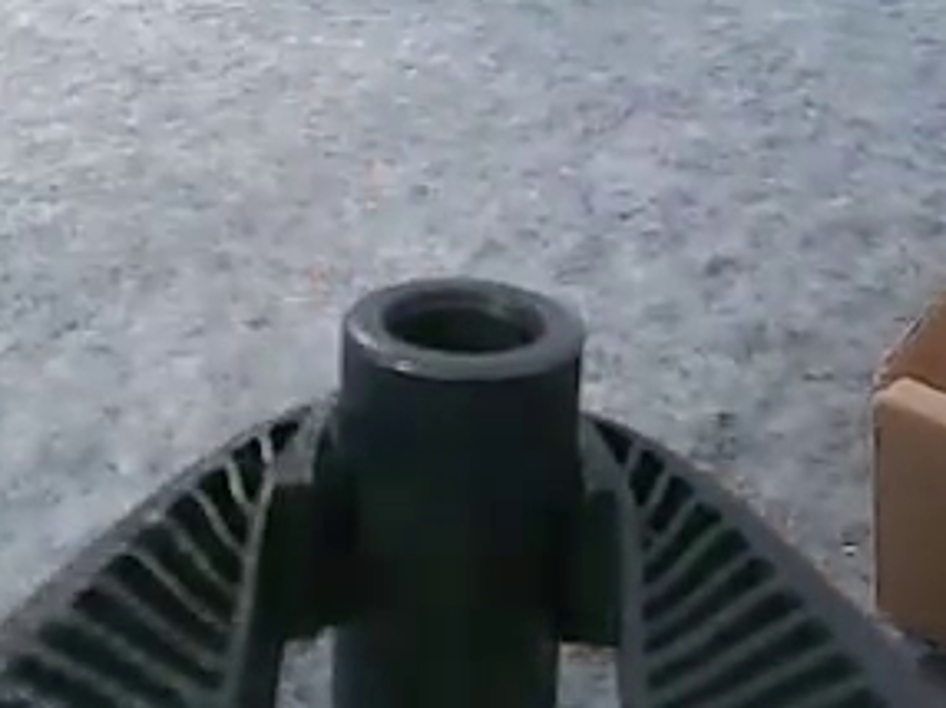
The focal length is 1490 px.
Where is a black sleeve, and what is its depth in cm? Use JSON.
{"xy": [451, 531], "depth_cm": 11.1}
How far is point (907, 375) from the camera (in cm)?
19.9
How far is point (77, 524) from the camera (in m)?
0.24
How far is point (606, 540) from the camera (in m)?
0.11
